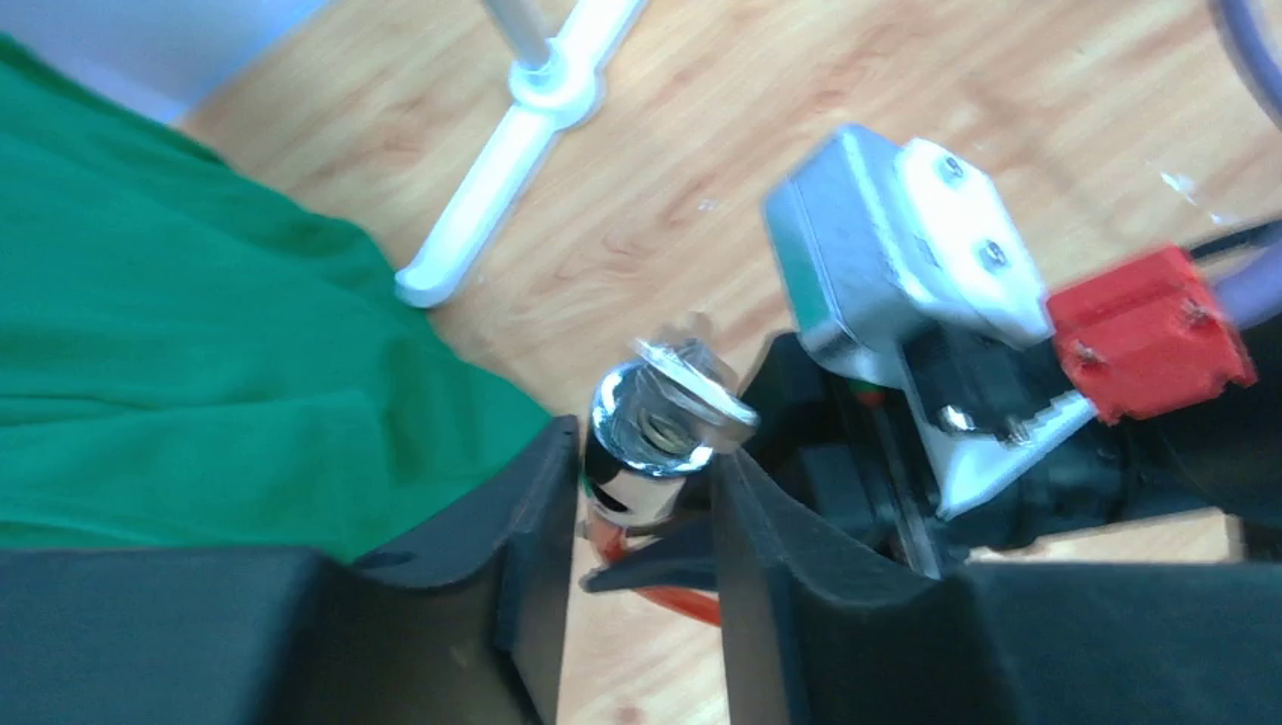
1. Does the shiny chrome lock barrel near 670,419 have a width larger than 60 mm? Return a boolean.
False
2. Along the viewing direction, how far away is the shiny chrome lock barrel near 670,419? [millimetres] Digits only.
109
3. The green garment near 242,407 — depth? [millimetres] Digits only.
217
